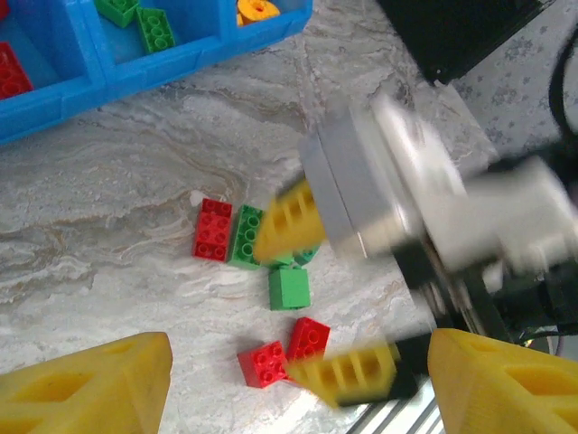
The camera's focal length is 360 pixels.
[request] How much distance separates the camera from the red lego at x=262, y=363?
[reply] approx. 12.3 in
[request] The red lego at x=262, y=363 width?
[reply] approx. 1.7 in
[request] Estimate depth: the blue tray.
[reply] approx. 11.9 in
